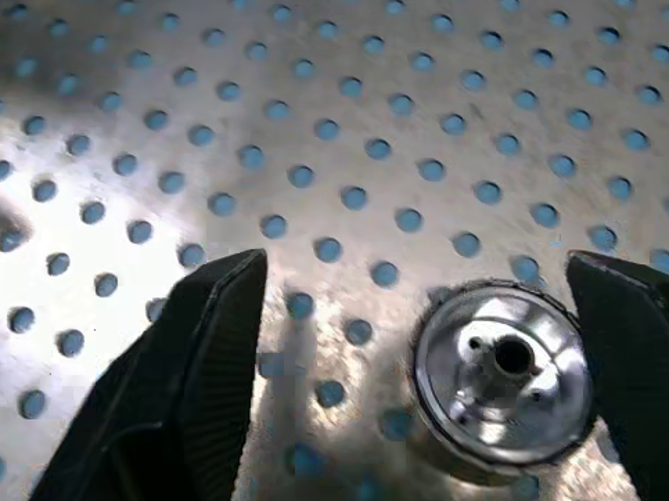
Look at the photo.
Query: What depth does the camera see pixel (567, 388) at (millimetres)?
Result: 110
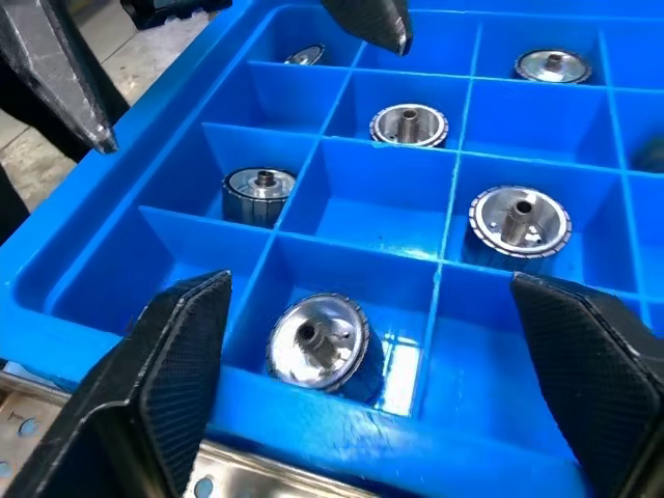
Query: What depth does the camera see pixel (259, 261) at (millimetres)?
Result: 127
